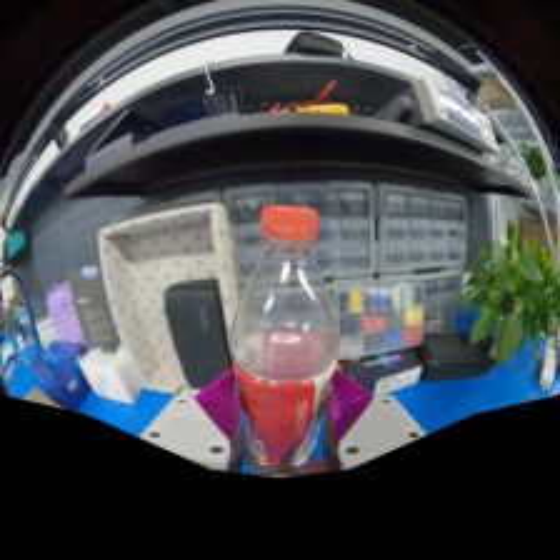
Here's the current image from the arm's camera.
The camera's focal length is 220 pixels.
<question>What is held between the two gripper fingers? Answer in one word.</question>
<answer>Bottle</answer>
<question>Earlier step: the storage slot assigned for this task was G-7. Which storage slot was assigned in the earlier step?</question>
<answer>Slot G-7</answer>
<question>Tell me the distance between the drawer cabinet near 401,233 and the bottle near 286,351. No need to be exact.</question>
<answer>Roughly 16 inches</answer>
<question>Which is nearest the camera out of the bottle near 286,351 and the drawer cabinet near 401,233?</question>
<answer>The bottle</answer>
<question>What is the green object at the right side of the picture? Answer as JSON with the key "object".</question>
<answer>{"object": "plant"}</answer>
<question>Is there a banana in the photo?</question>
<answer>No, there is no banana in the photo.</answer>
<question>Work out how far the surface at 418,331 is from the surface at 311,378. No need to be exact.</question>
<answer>Roughly 16 inches</answer>
